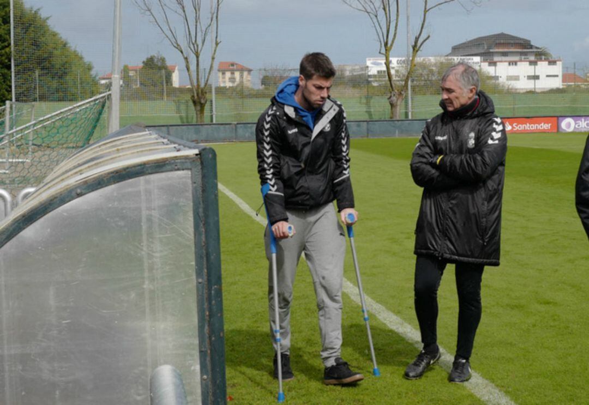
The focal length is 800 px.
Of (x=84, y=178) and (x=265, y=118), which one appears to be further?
(x=265, y=118)

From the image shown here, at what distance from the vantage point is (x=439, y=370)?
545 centimetres

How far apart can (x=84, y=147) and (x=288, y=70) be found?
137 feet

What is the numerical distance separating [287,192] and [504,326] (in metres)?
2.39

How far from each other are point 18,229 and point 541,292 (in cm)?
578

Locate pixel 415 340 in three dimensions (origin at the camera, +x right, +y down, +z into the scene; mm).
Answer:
(928, 1056, 6105)

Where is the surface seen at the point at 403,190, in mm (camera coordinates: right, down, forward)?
(2218, -243, 16188)

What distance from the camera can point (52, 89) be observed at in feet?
133

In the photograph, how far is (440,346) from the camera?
19.6 feet

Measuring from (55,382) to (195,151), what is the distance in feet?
3.36

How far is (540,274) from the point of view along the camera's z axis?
27.3 feet

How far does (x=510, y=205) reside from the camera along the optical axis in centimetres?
1363

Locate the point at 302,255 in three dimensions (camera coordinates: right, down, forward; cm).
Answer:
(9, 60, 891)

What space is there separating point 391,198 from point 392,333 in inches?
350

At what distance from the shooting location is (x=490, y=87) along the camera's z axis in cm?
5191

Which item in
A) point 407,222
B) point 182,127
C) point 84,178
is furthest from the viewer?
point 182,127

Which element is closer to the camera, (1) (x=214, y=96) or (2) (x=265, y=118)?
(2) (x=265, y=118)

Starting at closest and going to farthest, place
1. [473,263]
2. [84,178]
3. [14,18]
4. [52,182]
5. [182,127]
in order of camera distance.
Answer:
[84,178] → [52,182] → [473,263] → [182,127] → [14,18]

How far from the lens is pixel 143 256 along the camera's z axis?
3010 mm

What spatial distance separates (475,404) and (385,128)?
1375 inches

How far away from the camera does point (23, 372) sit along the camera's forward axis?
3012 millimetres

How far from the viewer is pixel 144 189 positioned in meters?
2.95

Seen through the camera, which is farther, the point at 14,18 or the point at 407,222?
the point at 14,18
